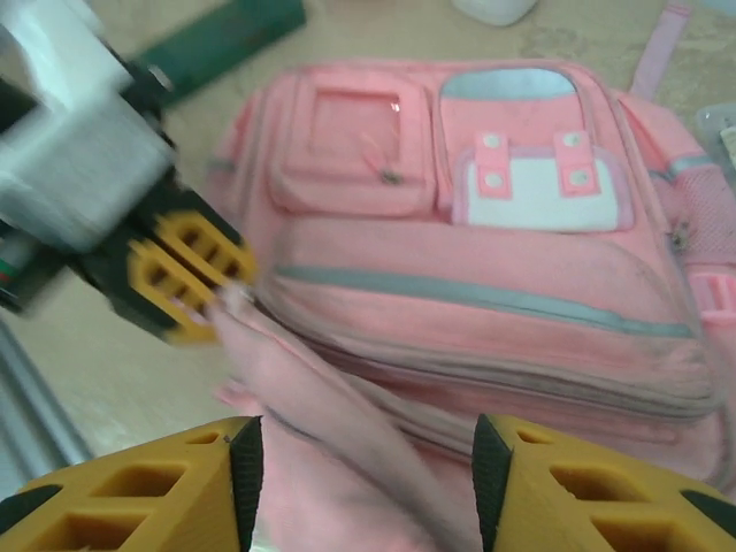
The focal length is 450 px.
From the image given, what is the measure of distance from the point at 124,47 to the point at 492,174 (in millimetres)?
453

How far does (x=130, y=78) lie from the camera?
0.434 ft

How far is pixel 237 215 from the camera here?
0.316 metres

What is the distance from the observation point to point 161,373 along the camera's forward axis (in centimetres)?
34.8

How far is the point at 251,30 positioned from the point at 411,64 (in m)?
0.197

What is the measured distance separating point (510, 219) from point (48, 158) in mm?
262

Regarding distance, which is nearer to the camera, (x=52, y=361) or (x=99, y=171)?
(x=99, y=171)

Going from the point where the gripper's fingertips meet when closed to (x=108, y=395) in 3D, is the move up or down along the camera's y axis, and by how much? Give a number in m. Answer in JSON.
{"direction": "down", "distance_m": 0.059}

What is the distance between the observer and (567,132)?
338 mm

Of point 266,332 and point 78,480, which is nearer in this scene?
point 78,480

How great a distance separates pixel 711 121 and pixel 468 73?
0.237 metres

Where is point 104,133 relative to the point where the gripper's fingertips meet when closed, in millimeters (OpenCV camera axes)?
(-77, -75, 37)

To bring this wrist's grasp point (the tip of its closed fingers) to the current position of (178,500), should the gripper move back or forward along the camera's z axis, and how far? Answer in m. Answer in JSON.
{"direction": "back", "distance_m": 0.033}

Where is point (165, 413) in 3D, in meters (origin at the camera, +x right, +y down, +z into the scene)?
(-0.149, 0.104, 0.335)

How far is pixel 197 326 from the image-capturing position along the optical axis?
19.7cm

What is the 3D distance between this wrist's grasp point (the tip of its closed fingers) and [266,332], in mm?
77

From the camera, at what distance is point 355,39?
0.491 meters

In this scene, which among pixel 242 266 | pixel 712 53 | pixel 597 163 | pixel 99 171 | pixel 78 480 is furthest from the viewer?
pixel 712 53

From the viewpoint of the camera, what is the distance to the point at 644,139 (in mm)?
356

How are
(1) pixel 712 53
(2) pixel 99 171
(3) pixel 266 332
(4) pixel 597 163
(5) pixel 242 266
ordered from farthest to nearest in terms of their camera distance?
(1) pixel 712 53
(4) pixel 597 163
(5) pixel 242 266
(3) pixel 266 332
(2) pixel 99 171

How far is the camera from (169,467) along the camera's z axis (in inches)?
2.82

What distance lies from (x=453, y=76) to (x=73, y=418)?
15.78 inches

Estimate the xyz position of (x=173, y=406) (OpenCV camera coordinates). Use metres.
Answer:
(-0.144, 0.100, 0.337)

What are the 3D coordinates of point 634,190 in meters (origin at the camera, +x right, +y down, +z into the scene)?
(0.192, -0.059, 0.320)

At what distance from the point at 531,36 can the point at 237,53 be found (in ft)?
1.023

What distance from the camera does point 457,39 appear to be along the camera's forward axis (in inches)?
18.90

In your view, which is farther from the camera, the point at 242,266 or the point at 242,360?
the point at 242,266
